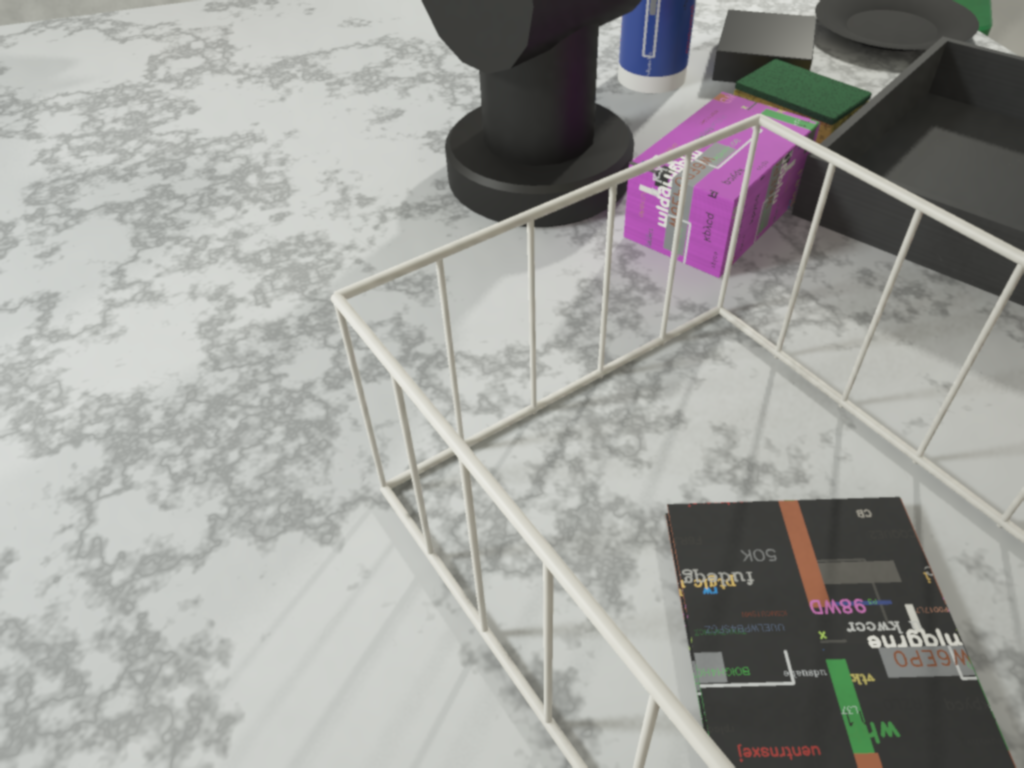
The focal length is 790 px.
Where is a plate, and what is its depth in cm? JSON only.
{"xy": [898, 22], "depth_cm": 79.0}
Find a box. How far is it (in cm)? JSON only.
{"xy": [717, 184], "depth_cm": 50.1}
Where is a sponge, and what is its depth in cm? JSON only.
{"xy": [803, 94], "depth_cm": 64.8}
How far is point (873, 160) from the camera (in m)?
0.620
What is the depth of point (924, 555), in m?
0.374
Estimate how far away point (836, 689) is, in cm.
33.2
